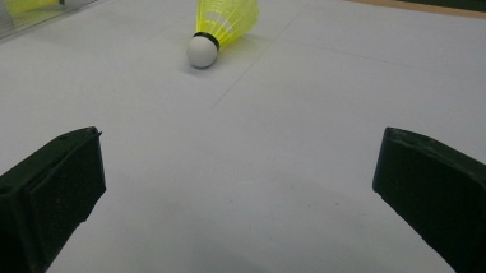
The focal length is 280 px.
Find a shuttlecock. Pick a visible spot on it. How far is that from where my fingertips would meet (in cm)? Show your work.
Where the fingertips would meet: pixel (237, 144), depth ~ 11.2 cm
Shuttlecock: pixel (227, 10), depth ~ 24.8 cm
Forward = object depth - fingertip depth = 24.8 - 11.2 = 13.6 cm
Right of the fingertips ~ 0.2 cm
Down from the fingertips ~ -11.2 cm
Straight-line distance = sqrt(forward**2 + right**2 + down**2) = sqrt(13.6**2 + 0.2**2 + (-11.2)**2) = 17.6 cm
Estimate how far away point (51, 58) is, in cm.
27.1
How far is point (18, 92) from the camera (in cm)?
23.0
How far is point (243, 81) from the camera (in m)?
0.236
